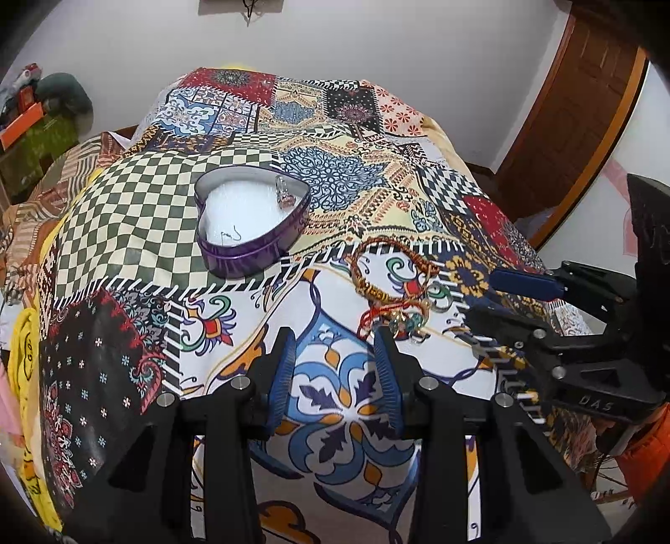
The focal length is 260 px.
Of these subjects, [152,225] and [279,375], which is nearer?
[279,375]

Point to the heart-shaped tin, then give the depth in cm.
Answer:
(251,221), 18.9 cm

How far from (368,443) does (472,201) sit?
358 mm

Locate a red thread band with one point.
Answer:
[372,315]

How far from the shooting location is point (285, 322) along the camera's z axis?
5.54 inches

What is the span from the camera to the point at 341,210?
0.220m

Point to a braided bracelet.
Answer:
(391, 268)

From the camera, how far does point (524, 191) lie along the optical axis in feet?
4.858

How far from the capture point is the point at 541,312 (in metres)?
0.182

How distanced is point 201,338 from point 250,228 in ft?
0.291

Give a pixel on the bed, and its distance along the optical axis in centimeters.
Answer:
[125,218], 16.9 centimeters

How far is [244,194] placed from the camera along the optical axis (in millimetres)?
205

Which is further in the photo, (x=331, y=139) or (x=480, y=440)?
(x=331, y=139)

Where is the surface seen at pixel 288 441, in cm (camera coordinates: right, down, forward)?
(-2.0, 7.4, 9.2)

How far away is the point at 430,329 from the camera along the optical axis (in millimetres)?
151

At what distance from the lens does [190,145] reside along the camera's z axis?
0.905ft

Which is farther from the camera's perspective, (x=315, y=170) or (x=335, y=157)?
(x=335, y=157)

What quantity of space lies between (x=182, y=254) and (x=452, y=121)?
1.891 metres

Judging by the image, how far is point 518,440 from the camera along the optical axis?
49 mm

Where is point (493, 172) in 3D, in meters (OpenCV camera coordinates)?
(1.394, -0.858, 1.847)

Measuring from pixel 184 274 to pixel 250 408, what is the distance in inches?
5.60
